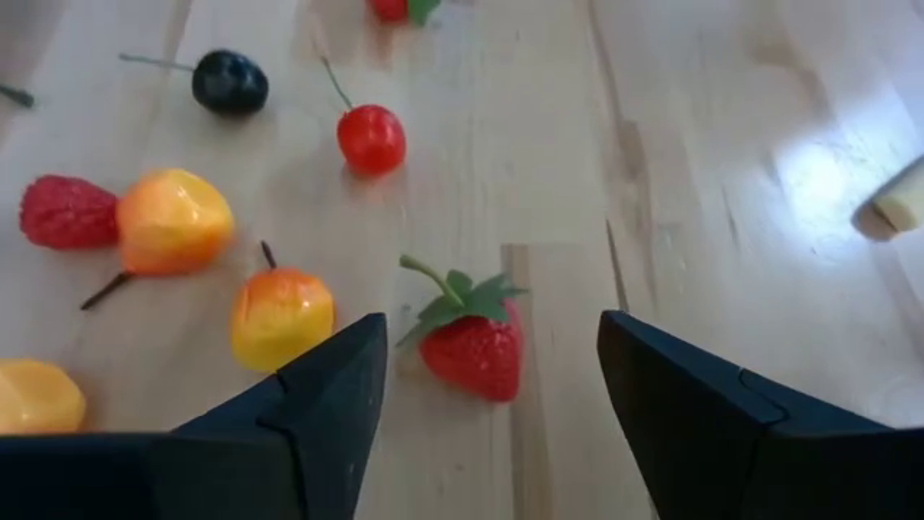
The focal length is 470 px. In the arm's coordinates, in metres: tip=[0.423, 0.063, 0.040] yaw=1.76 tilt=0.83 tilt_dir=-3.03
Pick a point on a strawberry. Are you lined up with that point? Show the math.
Strawberry: at (475, 347)
Where the gripper would land, going straight down: (489, 363)
Gap right in the picture: about -0.004 m
Gap up in the picture: about 0.004 m
Picture right, in the arm's axes = (cos(yaw), sin(yaw)) = (cos(1.76), sin(1.76)) = (-0.188, 0.982)
Picture up, in the arm's axes = (-sin(yaw), cos(yaw)) = (-0.982, -0.188)
Move = gap right * picture right + gap up * picture up = -0.004 * (-0.188, 0.982) + 0.004 * (-0.982, -0.188) = (-0.003, -0.005) m
New position = tip + move = (0.423, 0.063) + (-0.003, -0.005) = (0.420, 0.058) m
Length of the move = sqrt((-0.003)^2 + (-0.005)^2) = 0.006 m
Lined up (within 0.02 m)? 0.006 < 0.02, so yes
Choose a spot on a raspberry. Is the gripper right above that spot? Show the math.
Raspberry: at (65, 211)
Where the gripper would land, going straight down: (489, 363)
Gap right in the picture: about -0.126 m
Gap up in the picture: about 0.042 m
Picture right, in the arm's axes = (cos(yaw), sin(yaw)) = (cos(1.76), sin(1.76)) = (-0.188, 0.982)
Picture up, in the arm's axes = (-sin(yaw), cos(yaw)) = (-0.982, -0.188)
Move = gap right * picture right + gap up * picture up = -0.126 * (-0.188, 0.982) + 0.042 * (-0.982, -0.188) = (-0.018, -0.132) m
New position = tip + move = (0.423, 0.063) + (-0.018, -0.132) = (0.405, -0.069) m
Length of the move = sqrt((-0.018)^2 + (-0.132)^2) = 0.133 m
Lined up (within 0.02 m)? 0.133 >= 0.02, so no
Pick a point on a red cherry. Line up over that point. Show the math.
Red cherry: at (371, 139)
Where the gripper would land, going straight down: (489, 363)
Gap right in the picture: about -0.039 m
Gap up in the picture: about 0.078 m
Picture right, in the arm's axes = (cos(yaw), sin(yaw)) = (cos(1.76), sin(1.76)) = (-0.188, 0.982)
Picture up, in the arm's axes = (-sin(yaw), cos(yaw)) = (-0.982, -0.188)
Move = gap right * picture right + gap up * picture up = -0.039 * (-0.188, 0.982) + 0.078 * (-0.982, -0.188) = (-0.069, -0.053) m
New position = tip + move = (0.423, 0.063) + (-0.069, -0.053) = (0.354, 0.010) m
Length of the move = sqrt((-0.069)^2 + (-0.053)^2) = 0.087 m
Lined up already (within 0.02 m)? 0.087 >= 0.02, so no
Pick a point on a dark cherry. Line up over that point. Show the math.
Dark cherry: at (228, 81)
Where the gripper would land, going straight down: (489, 363)
Gap right in the picture: about -0.091 m
Gap up in the picture: about 0.097 m
Picture right, in the arm's axes = (cos(yaw), sin(yaw)) = (cos(1.76), sin(1.76)) = (-0.188, 0.982)
Picture up, in the arm's axes = (-sin(yaw), cos(yaw)) = (-0.982, -0.188)
Move = gap right * picture right + gap up * picture up = -0.091 * (-0.188, 0.982) + 0.097 * (-0.982, -0.188) = (-0.078, -0.108) m
New position = tip + move = (0.423, 0.063) + (-0.078, -0.108) = (0.345, -0.045) m
Length of the move = sqrt((-0.078)^2 + (-0.108)^2) = 0.133 m
Lined up already (within 0.02 m)? 0.133 >= 0.02, so no
